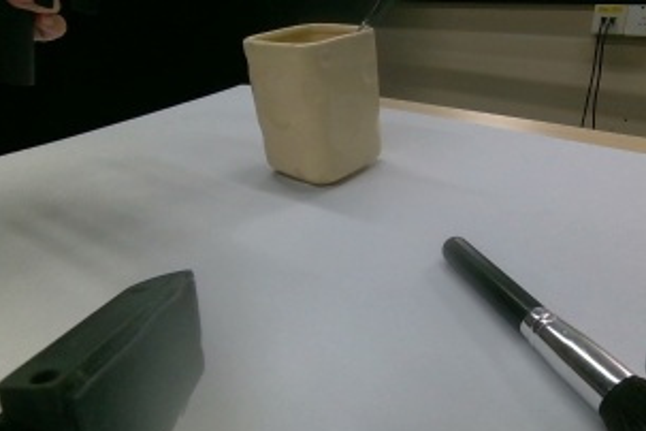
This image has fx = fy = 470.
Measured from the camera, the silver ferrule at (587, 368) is 18.3 centimetres away.
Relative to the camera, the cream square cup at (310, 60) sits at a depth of 31.6 centimetres.
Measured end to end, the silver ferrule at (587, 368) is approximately 4.8 centimetres.
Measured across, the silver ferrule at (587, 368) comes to 1.8 centimetres.
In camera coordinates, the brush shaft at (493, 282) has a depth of 23.7 centimetres.
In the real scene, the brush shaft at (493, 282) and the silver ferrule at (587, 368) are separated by 6.6 centimetres, point to point.
